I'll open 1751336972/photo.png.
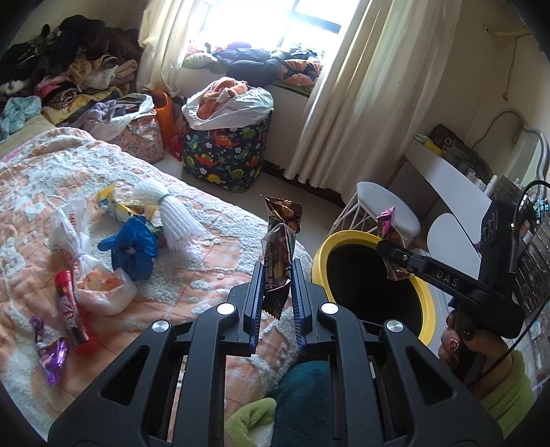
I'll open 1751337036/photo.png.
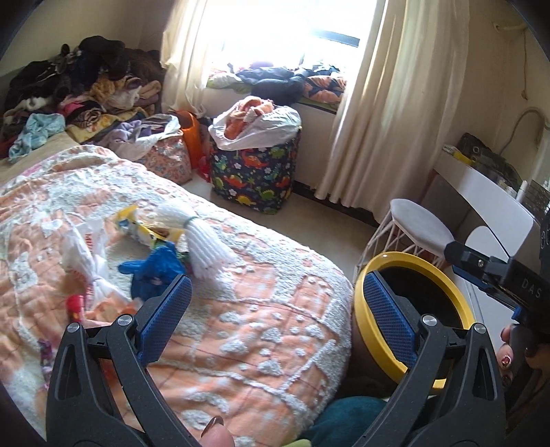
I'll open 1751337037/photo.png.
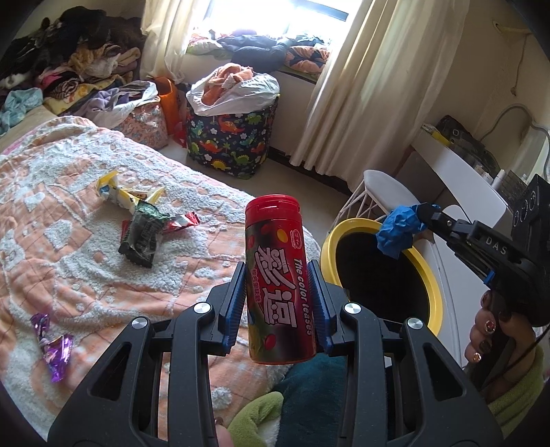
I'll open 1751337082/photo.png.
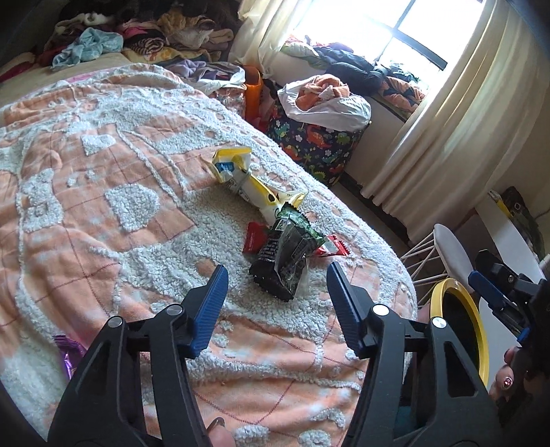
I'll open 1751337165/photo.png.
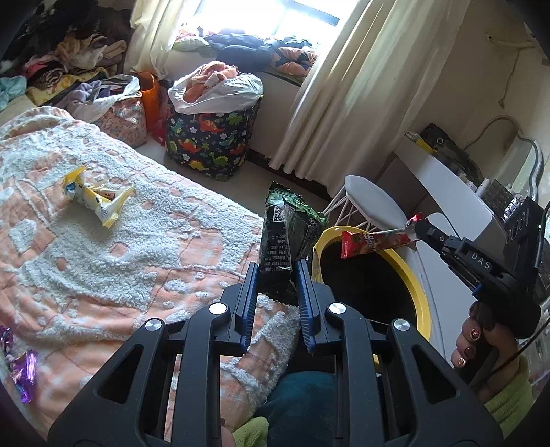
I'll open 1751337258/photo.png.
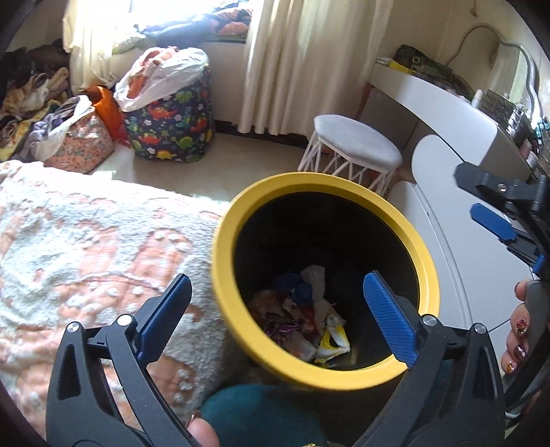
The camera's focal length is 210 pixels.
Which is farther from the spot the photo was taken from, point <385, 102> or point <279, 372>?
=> Point <385, 102>.
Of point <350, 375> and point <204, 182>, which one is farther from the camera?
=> Point <204, 182>.
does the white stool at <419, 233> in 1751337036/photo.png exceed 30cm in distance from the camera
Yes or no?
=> Yes.
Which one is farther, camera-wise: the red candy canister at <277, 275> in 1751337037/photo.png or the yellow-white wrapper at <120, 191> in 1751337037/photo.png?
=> The yellow-white wrapper.
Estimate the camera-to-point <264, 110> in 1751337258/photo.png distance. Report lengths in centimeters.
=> About 108.1cm.
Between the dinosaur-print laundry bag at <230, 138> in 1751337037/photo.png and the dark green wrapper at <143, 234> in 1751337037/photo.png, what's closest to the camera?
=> The dark green wrapper.
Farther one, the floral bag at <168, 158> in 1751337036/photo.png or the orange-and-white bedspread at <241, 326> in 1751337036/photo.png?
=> The floral bag.
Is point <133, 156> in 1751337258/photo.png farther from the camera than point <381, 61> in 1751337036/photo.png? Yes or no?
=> Yes.
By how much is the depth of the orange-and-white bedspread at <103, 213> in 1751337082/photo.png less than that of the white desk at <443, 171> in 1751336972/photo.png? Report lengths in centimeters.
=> 57.4cm.
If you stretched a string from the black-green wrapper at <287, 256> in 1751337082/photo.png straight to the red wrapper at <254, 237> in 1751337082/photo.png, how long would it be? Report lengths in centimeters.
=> About 3.6cm.
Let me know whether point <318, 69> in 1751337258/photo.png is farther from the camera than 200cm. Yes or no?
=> No.
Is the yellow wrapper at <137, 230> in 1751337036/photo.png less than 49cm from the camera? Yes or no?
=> Yes.
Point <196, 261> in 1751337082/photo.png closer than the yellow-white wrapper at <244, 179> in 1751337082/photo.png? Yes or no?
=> Yes.
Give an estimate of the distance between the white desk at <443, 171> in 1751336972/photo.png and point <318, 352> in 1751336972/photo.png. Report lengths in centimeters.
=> About 102.1cm.
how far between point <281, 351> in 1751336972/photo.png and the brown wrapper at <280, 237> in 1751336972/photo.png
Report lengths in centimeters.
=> About 18.7cm.
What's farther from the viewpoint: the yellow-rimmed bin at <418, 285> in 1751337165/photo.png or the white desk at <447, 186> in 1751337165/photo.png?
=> The white desk.
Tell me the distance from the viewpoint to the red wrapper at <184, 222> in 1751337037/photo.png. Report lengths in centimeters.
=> About 26.2cm.
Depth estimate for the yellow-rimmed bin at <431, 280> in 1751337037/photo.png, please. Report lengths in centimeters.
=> About 33.3cm.
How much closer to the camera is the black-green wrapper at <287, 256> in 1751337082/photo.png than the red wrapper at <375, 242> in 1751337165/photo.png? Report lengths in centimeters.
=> 4.2cm.
